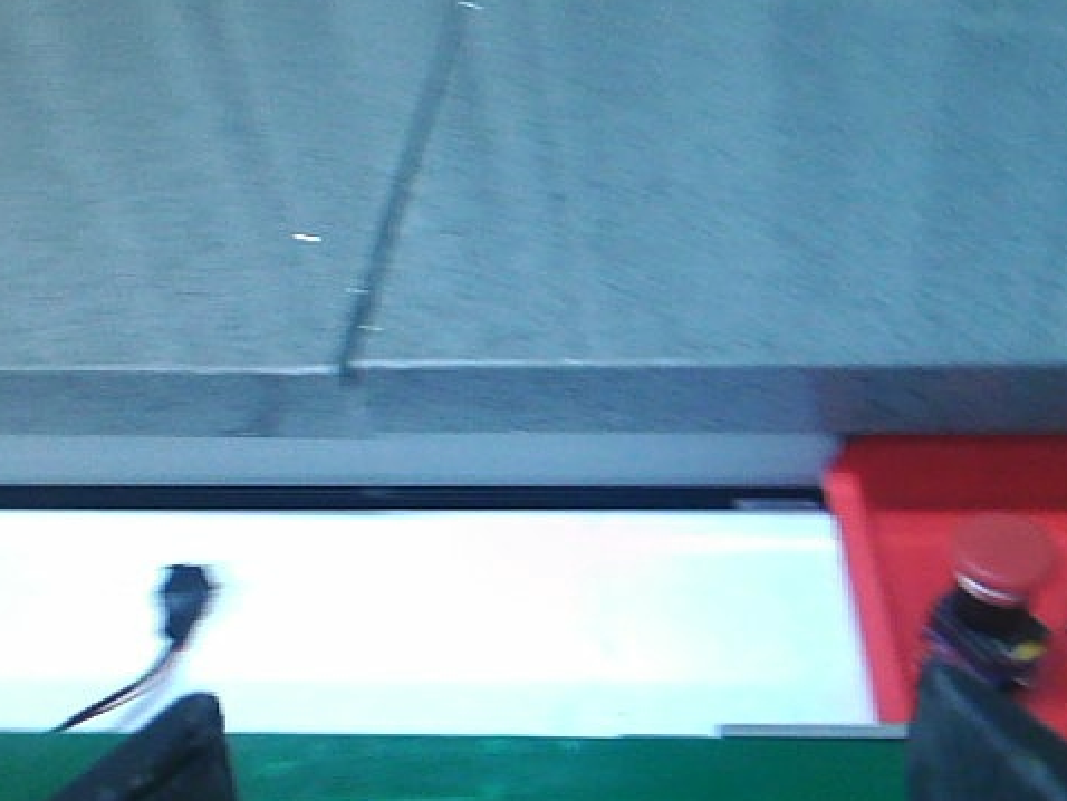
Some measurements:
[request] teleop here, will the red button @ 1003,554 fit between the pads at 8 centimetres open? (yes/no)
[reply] Yes.
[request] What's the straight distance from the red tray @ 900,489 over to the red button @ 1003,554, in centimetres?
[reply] 11.6 centimetres.
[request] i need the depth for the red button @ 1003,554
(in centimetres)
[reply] 39.8 centimetres.
